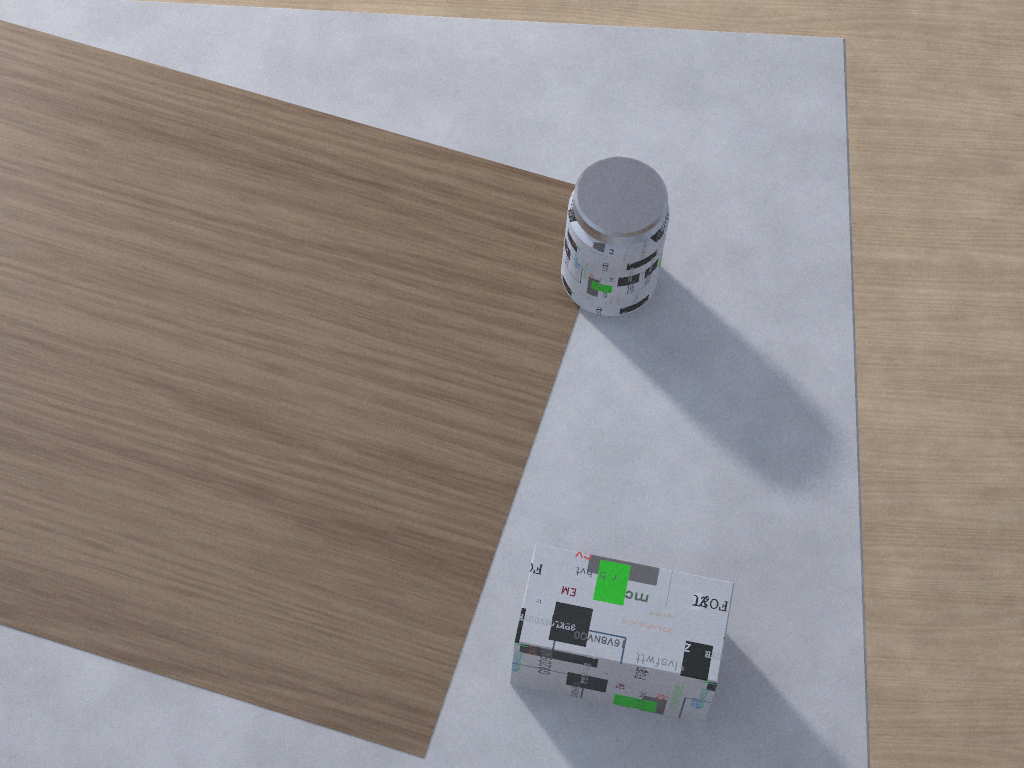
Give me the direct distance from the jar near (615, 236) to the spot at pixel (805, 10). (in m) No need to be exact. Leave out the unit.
1.1

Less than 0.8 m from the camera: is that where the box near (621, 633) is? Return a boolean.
False

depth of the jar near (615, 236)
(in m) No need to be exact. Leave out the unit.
1.5

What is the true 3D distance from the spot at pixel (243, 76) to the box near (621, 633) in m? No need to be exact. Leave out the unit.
0.5

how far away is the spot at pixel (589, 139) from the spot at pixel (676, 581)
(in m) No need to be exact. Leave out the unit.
0.4

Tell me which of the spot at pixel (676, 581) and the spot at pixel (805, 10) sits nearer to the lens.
spot at pixel (676, 581)

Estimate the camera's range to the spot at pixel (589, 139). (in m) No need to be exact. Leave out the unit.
1.6

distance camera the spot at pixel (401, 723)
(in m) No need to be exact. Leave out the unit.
1.4

